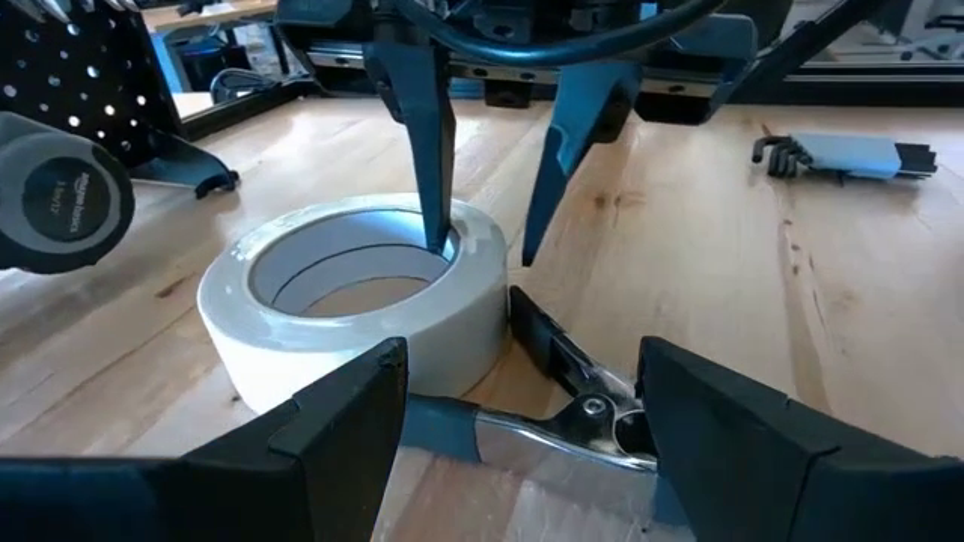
distance from fingertips to the pliers at [579, 414]	1.4 in.
